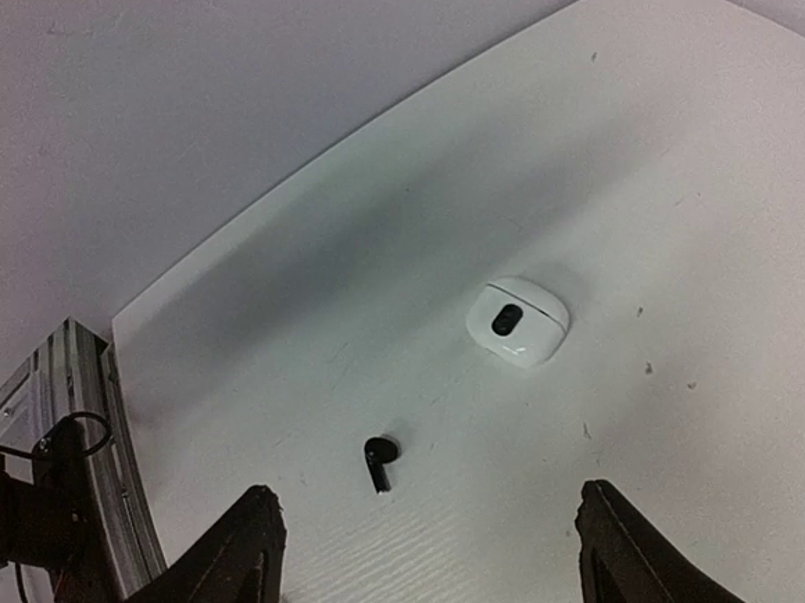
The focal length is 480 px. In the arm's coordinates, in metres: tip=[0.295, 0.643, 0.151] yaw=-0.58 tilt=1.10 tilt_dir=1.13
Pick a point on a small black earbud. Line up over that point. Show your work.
Small black earbud: at (379, 449)
Going straight down, the gripper lands at: (513, 540)
Gap right in the image: about -0.070 m
Gap up in the image: about 0.054 m
Image right, in the arm's axes = (cos(yaw), sin(yaw)) = (cos(-0.58), sin(-0.58)) = (0.836, -0.548)
Image up, in the arm's axes = (-sin(yaw), cos(yaw)) = (0.548, 0.836)
Move = gap right * image right + gap up * image up = -0.070 * (0.836, -0.548) + 0.054 * (0.548, 0.836) = (-0.029, 0.084) m
New position = tip + move = (0.295, 0.643) + (-0.029, 0.084) = (0.266, 0.727) m
Distance to move = sqrt((-0.029)^2 + 0.084^2) = 0.089 m
Lined up already (within 0.02 m)? 0.089 >= 0.02, so no
